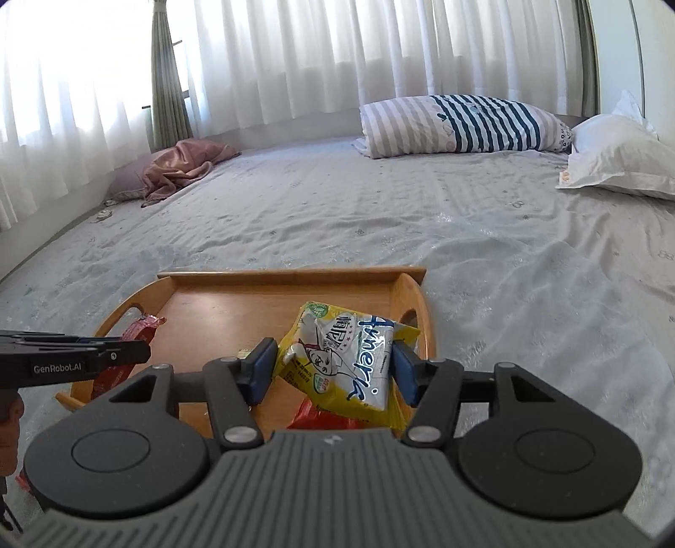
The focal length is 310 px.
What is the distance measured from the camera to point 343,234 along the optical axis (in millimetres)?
512

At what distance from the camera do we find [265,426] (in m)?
0.223

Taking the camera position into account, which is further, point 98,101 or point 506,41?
point 506,41

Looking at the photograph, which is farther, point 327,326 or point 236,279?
point 236,279

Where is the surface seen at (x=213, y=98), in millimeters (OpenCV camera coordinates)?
(-669, -950, 1490)

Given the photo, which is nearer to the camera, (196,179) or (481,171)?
(481,171)

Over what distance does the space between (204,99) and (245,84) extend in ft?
0.841

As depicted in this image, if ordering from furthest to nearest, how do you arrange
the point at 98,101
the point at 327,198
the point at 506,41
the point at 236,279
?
the point at 506,41
the point at 98,101
the point at 327,198
the point at 236,279

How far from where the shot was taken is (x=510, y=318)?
281 millimetres

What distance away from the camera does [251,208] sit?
71.7cm

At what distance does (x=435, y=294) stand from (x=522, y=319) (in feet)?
0.331

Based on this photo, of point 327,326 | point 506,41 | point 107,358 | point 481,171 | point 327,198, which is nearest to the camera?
point 327,326

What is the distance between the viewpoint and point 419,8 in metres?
1.091

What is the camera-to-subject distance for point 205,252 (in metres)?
0.526

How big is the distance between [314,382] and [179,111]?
1810mm

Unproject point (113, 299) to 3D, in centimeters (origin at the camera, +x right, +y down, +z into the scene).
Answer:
(-33.7, 4.7, 39.7)

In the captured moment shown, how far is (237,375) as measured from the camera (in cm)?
9.3

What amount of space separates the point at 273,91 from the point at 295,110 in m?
0.165

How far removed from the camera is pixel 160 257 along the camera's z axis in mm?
488

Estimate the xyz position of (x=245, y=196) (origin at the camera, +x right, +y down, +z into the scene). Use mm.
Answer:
(-240, -198, 825)

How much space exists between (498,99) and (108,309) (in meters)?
1.545

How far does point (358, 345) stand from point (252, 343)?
203mm

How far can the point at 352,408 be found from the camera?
116 mm
